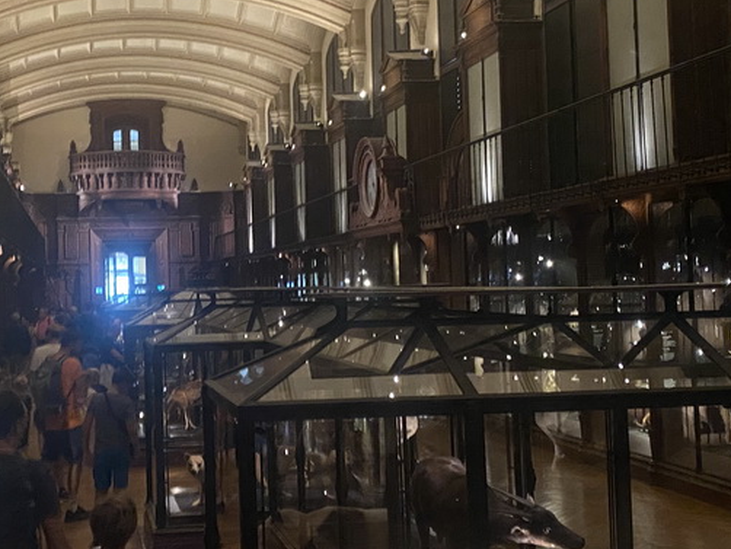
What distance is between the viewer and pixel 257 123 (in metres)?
36.1

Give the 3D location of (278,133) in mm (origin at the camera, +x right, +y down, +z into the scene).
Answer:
(-2664, -4334, 32728)

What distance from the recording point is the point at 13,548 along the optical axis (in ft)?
12.0

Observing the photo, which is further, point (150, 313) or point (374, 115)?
point (374, 115)

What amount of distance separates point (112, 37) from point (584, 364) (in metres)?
26.3

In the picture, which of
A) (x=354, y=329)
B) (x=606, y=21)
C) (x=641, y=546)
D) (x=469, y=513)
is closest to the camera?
(x=469, y=513)

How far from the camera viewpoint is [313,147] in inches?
1007

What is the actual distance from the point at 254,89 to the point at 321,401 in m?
30.9

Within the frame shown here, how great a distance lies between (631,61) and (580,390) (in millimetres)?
8895

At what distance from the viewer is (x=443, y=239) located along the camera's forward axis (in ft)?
51.9

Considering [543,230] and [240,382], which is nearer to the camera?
[240,382]

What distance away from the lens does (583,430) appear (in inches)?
394

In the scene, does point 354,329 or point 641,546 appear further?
point 641,546

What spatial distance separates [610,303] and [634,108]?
10.5 ft

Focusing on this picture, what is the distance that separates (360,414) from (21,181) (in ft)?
116

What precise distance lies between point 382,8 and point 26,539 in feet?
68.0

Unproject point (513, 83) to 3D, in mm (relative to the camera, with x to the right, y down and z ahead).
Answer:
(2022, -2653, 15168)

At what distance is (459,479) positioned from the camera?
17.3 ft

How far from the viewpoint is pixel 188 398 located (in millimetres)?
11265

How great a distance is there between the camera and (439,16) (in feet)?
64.5

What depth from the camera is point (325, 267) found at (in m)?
23.7

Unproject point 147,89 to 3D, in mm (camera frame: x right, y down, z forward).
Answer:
(-7463, -6353, 36076)

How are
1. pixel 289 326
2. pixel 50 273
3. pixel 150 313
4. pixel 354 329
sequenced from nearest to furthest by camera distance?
pixel 354 329
pixel 289 326
pixel 150 313
pixel 50 273
